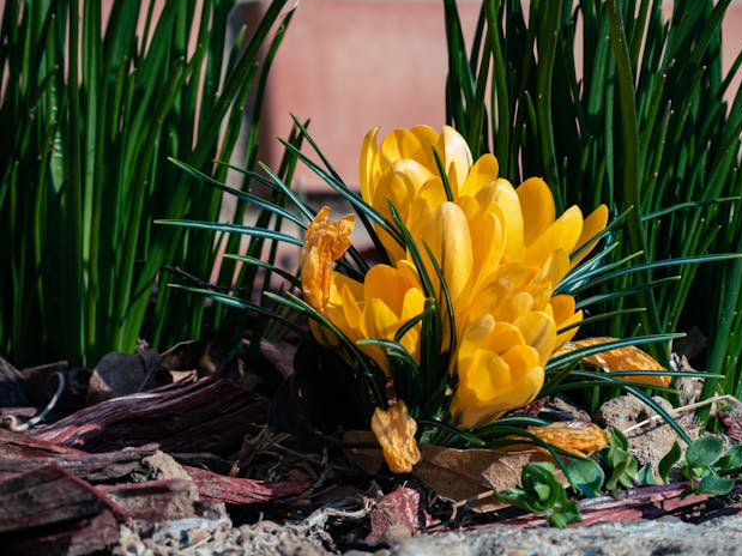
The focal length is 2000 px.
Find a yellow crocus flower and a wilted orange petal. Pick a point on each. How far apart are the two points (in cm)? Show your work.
Yellow crocus flower: pixel (500, 367), depth ≈ 49.2 cm
Wilted orange petal: pixel (323, 255), depth ≈ 51.0 cm
Offset in the image plane ≈ 5.3 cm
Depth offset = 51.0 − 49.2 = 1.8 cm
Distance = √(offset in the image plane² + depth offset²) = √(5.3² + 1.8²) = 5.6 cm
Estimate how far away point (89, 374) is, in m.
0.57
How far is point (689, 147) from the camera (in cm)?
58.4
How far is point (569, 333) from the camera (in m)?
0.52
